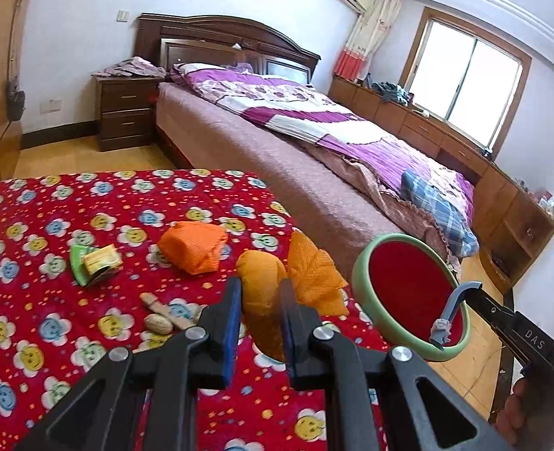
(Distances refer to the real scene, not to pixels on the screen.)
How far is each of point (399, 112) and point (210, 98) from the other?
2345 millimetres

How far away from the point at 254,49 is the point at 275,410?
2586mm

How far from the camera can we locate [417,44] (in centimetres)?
239.1

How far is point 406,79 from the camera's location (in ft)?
8.83

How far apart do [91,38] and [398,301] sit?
7.141 feet

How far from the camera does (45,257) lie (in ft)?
0.71

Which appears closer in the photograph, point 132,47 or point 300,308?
point 300,308

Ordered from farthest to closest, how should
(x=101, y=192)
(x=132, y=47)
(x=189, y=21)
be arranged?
(x=189, y=21) > (x=132, y=47) > (x=101, y=192)

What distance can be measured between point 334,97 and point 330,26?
101.3 cm

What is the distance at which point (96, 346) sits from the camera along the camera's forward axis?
177 millimetres

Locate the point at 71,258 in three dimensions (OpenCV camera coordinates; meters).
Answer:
(-0.230, 0.039, 0.218)

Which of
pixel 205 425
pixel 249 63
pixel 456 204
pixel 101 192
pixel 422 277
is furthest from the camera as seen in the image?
pixel 249 63

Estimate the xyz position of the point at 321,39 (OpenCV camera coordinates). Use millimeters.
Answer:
(577, -2238, 2485)

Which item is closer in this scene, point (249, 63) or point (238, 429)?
point (238, 429)

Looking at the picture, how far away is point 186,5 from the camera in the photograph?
1348 millimetres

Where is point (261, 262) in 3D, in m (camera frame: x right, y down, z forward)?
(-0.007, 0.018, 0.123)

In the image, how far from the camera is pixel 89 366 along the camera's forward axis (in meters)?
0.16

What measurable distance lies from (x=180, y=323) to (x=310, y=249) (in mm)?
163

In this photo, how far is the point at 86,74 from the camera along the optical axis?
47.26 inches

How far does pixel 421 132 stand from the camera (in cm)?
249.3

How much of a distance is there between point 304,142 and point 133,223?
0.90 metres

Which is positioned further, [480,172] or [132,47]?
[480,172]

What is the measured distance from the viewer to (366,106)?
2.88 m
